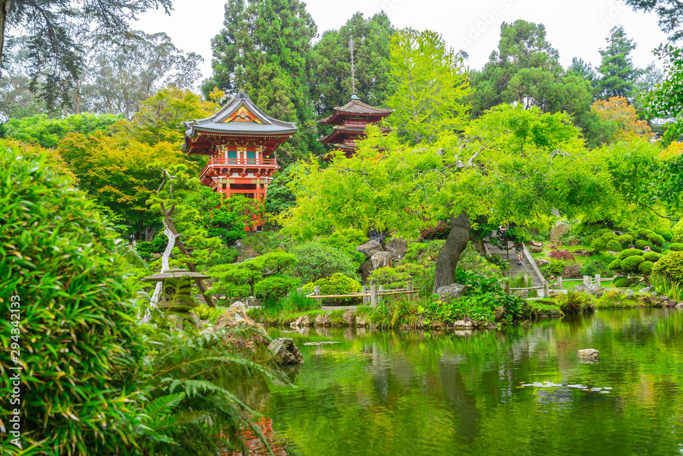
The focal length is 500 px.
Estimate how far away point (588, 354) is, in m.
6.824
